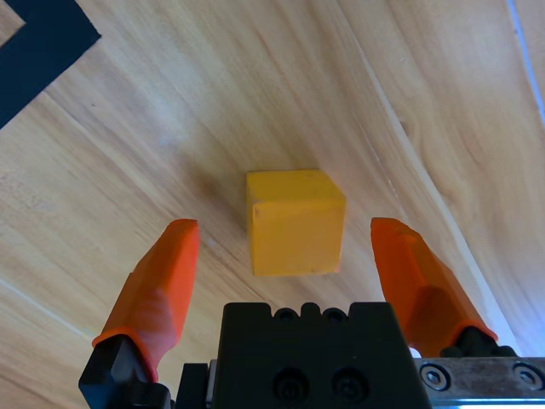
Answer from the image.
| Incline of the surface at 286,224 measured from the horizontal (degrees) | 1 |
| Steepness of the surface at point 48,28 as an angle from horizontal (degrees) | 1 |
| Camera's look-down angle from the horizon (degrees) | 64 |
